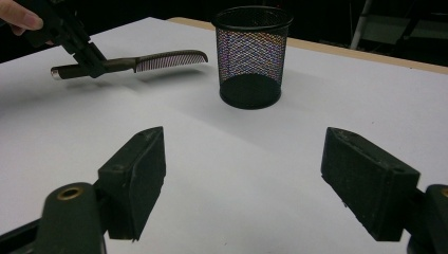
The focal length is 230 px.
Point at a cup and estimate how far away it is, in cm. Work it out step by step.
Position in the image: (250, 82)
Edge pixels: (218, 57), (283, 57)
Span in the image = 283 - 218 = 65 px
Actual span: about 7.4 cm
Depth = focal length * actual span / span in the image = 230 * 7.4 / 65 = 26.2 cm
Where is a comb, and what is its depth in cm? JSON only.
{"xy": [181, 57], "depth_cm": 33.6}
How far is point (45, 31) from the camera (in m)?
0.269
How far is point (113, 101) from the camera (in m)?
0.317
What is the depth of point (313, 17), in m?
1.662
